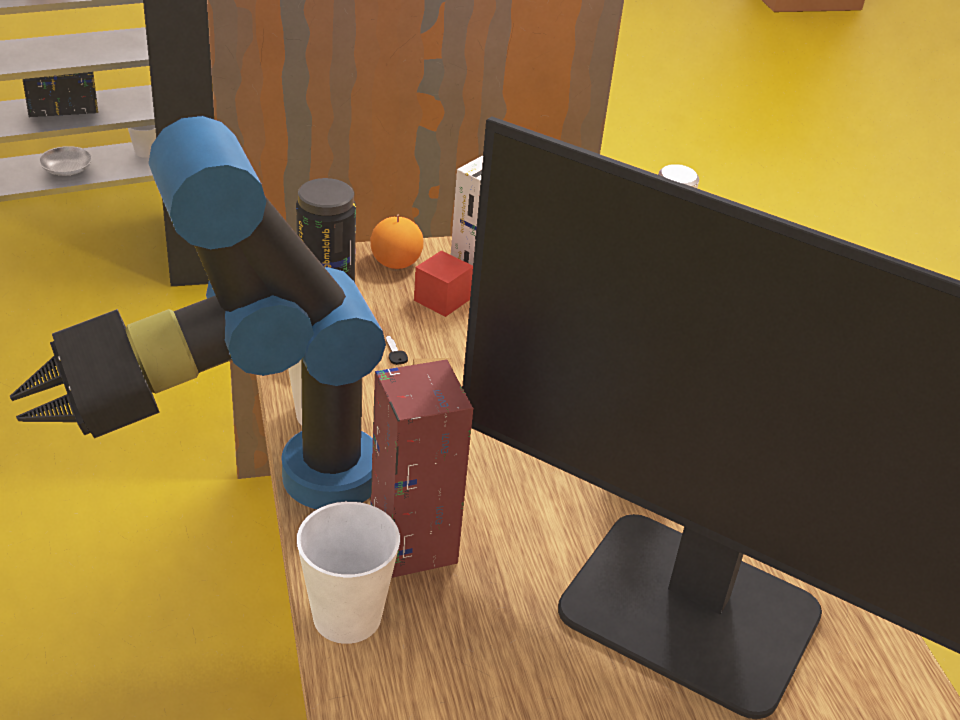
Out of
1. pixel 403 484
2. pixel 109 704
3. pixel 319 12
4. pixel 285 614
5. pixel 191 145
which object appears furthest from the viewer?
pixel 285 614

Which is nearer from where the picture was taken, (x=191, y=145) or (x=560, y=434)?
(x=191, y=145)

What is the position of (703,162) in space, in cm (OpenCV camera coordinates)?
(60.9, -53.8, 332.4)

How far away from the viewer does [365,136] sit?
1860 mm

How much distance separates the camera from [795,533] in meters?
1.050

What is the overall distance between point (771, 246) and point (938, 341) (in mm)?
138

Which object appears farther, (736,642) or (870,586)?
(736,642)

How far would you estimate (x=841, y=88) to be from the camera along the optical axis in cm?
376.6

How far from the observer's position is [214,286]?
106.6cm

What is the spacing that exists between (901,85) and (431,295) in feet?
9.169

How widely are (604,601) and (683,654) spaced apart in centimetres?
9.0

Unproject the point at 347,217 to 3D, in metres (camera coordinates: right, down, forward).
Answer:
(-0.158, -0.170, 1.456)

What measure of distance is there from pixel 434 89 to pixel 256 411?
67.0 cm

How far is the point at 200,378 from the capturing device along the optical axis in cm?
245.1

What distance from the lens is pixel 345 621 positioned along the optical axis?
1.087 m

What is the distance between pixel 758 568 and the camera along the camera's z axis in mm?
1213

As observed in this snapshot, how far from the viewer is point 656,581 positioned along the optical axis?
1.189 meters
